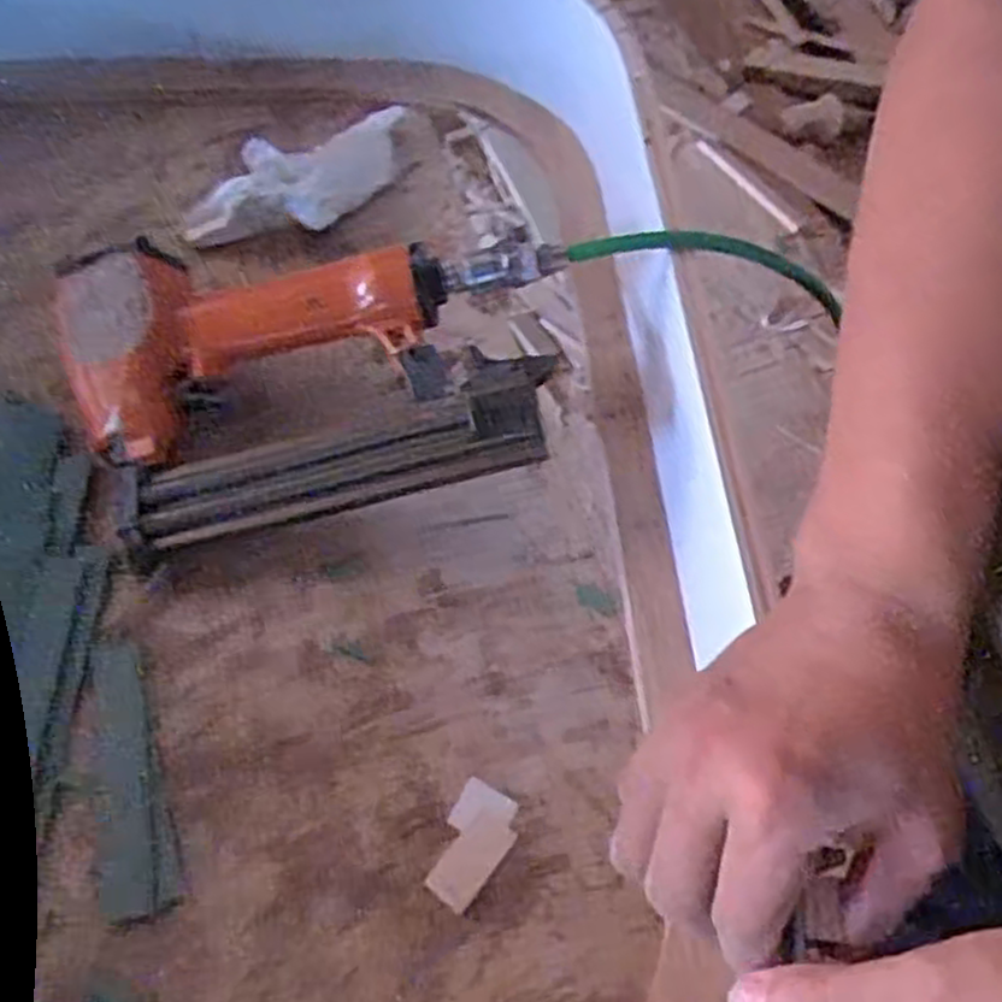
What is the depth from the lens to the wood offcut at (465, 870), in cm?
40.7
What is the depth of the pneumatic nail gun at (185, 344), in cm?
47.1
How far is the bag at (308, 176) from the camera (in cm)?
56.9
